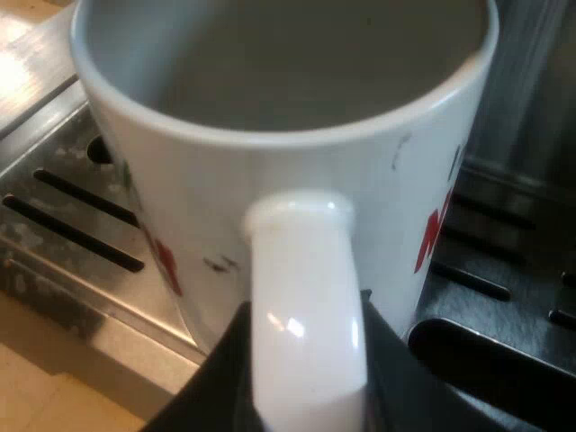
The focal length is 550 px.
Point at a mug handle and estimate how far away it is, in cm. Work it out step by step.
Position in the image: (305, 297)
Edge pixels: (250, 313), (361, 310)
Size in the image = sqrt((361 - 250)^2 + (313 - 310)^2) = 111 px
True size ≈ 1.7 cm
Depth = focal length * true size / size in the image = 550 * 1.7 / 111 = 8.4 cm
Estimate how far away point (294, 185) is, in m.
0.093
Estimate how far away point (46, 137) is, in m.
0.240
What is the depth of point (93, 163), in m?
0.224
